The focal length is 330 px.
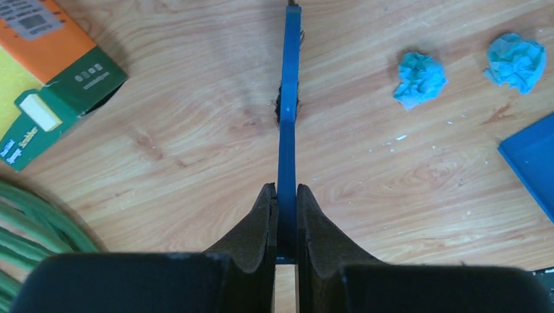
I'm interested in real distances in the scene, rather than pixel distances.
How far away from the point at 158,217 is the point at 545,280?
1.348ft

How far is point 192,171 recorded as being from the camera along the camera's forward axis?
0.295m

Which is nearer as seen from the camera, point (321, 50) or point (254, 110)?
point (321, 50)

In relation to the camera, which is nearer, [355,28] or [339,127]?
[355,28]

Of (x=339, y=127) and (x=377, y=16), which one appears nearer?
(x=377, y=16)

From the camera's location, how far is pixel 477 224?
0.307 metres

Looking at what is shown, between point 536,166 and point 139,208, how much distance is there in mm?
355

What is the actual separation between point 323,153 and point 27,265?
29.3cm

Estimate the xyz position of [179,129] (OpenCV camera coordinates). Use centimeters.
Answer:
(-7.9, -2.2, 27.2)

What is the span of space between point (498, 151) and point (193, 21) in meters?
0.258

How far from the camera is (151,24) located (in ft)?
0.750

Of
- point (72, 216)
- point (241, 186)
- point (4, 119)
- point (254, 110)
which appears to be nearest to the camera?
point (4, 119)

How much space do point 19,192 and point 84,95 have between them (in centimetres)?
16.4

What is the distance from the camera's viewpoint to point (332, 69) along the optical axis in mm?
237

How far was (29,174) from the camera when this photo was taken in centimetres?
30.8

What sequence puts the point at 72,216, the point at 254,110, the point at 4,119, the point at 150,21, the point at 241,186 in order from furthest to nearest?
the point at 72,216 → the point at 241,186 → the point at 254,110 → the point at 150,21 → the point at 4,119

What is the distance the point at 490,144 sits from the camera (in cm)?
26.0

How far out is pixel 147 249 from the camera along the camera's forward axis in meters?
0.354

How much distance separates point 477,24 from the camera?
213 mm

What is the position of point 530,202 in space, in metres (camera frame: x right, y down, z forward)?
(0.232, 0.042, 0.290)

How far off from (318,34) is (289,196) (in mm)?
145

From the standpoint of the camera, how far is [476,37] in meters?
0.217

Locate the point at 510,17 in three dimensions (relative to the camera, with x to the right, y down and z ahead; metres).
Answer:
(0.155, -0.093, 0.209)
